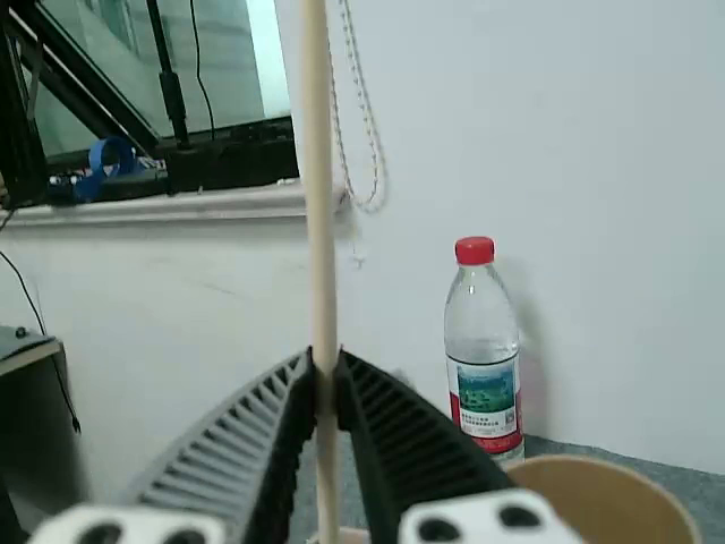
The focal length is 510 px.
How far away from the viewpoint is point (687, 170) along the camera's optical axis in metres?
0.395

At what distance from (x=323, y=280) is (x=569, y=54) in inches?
15.48

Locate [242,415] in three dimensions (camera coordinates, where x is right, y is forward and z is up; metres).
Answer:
(-0.023, 0.099, -0.027)

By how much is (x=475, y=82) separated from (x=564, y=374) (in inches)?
11.18

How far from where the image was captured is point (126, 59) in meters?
1.408

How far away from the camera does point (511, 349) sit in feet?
1.425

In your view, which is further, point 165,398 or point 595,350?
point 165,398

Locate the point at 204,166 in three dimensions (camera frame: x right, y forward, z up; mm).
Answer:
(-202, 663, 139)

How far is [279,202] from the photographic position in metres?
0.569

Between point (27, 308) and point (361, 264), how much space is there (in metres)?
0.784

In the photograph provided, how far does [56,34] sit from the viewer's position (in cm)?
122.2

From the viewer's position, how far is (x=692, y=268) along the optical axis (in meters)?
0.410

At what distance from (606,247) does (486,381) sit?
0.506ft

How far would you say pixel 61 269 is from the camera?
89.8cm

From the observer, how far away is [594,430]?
19.17 inches

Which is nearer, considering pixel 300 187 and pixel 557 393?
pixel 557 393

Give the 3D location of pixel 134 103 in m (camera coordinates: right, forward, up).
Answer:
(-0.624, 1.415, 0.467)

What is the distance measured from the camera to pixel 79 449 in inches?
41.16

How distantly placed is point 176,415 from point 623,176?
73.3cm

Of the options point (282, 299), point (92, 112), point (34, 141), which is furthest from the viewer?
point (92, 112)

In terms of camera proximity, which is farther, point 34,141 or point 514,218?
point 34,141

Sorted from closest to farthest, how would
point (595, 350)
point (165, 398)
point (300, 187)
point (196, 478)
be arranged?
point (196, 478), point (595, 350), point (300, 187), point (165, 398)

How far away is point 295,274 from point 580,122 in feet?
1.163
